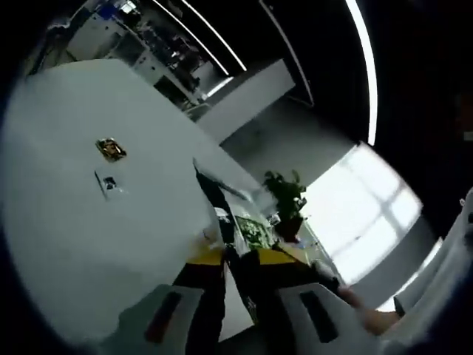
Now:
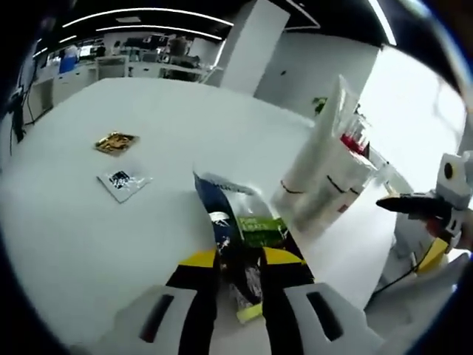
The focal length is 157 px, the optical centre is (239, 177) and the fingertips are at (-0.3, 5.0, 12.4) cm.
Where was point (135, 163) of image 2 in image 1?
[121, 176]
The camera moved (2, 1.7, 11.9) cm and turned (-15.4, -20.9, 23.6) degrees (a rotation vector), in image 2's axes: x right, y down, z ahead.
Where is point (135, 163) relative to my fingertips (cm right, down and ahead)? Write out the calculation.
In image 1: (121, 176)
Lens distortion: too large to triangulate
Estimated depth ≈ 18.1 cm
Right of the camera ≈ -14.5 cm
Down from the camera ≈ -1.9 cm
Offset = (right, down, depth) - fingertips = (-14.5, -1.9, 18.1) - (-0.3, 5.0, 12.4) = (-14.2, -6.9, 5.7) cm
Between the fingers? no
